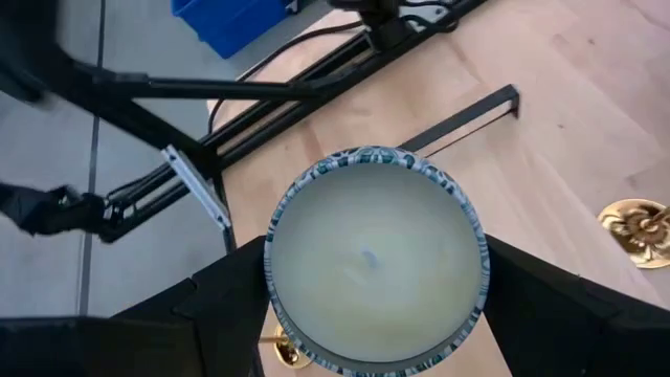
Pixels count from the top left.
### Of point (54, 220) and the round patterned-rim candle jar at (375, 257), which has the smaller depth?
a. the round patterned-rim candle jar at (375, 257)
b. point (54, 220)
a

### Straight-line distance, point (32, 197) to the round patterned-rim candle jar at (375, 257)?
a. 162.8cm
b. 258.4cm
c. 102.5cm
d. 64.6cm
d

### How far is point (410, 339) from point (54, 220)?
a. 6.7cm
b. 64.2cm
c. 14.2cm
d. 30.2cm
b

### Depth-wise, which is further back, point (535, 352) or point (492, 106)?
a. point (492, 106)
b. point (535, 352)
a

### How distant is point (535, 352) from point (492, 106)?
a. 6.4cm
b. 21.1cm
c. 9.5cm
d. 14.2cm
b

### I'm wondering how far point (370, 240) is from point (352, 197).
1.3cm.

### Work out which of point (32, 197) and point (352, 197) is closer to the camera.
a. point (32, 197)
b. point (352, 197)
b

### Can you tell how far point (410, 339) is from the camera?
a. 4.0cm
b. 9.1cm
c. 2.7cm
d. 6.0cm
b

